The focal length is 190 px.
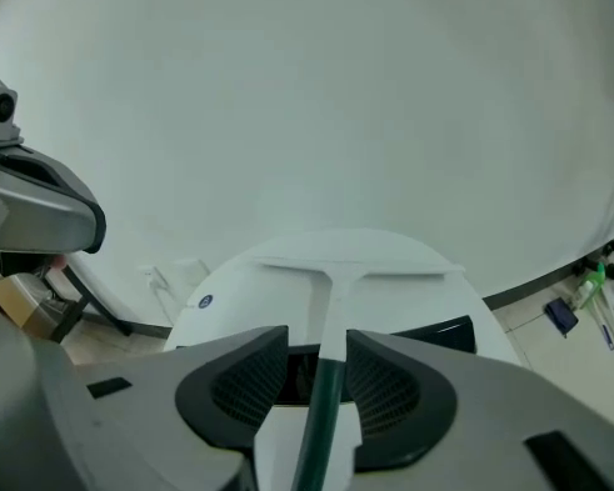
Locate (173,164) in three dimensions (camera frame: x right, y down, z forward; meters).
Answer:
(-0.266, -0.156, 0.316)

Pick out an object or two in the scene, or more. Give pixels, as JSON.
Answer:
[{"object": "black bar", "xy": [453, 331]}, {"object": "squeegee", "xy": [330, 317]}]

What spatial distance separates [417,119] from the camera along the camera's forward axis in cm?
24.2

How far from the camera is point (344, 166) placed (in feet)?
0.997

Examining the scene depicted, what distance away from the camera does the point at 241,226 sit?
38.9cm

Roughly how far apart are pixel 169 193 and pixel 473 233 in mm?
694

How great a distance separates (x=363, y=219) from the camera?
0.359 metres

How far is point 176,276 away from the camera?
1.610 feet

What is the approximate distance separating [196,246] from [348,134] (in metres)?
0.410

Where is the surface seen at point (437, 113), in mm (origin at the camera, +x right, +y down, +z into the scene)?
(212, -221, 230)

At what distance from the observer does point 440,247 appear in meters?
0.383

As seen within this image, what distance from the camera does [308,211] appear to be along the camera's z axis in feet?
1.181

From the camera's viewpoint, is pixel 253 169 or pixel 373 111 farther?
pixel 253 169

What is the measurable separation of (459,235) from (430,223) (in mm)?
96

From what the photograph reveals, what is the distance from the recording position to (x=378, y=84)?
22.0 centimetres

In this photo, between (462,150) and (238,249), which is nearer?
(462,150)

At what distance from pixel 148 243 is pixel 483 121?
808 mm
